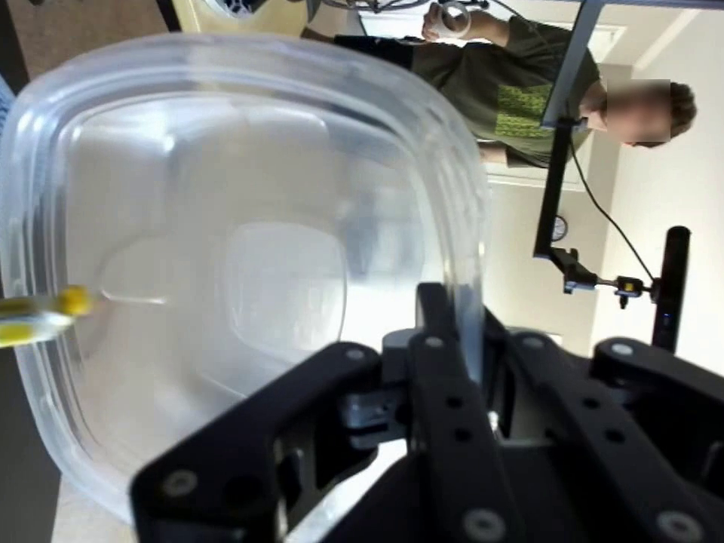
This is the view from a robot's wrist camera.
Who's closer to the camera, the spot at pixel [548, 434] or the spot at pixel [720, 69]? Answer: The spot at pixel [548, 434]
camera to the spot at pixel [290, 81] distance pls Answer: ~162 mm
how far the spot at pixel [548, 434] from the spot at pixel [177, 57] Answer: ~143 mm
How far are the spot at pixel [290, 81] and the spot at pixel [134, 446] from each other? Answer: ~153 mm
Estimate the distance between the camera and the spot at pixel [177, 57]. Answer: ~164 mm
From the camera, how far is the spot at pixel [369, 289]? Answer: ~204 mm
